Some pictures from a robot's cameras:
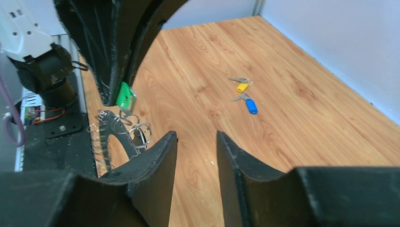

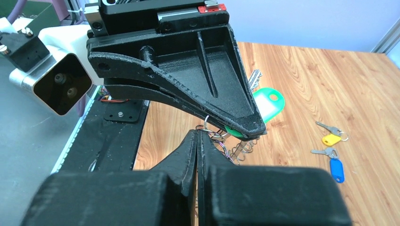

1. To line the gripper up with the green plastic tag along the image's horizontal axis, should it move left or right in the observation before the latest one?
Left.
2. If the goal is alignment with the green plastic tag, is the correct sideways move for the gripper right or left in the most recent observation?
Right.
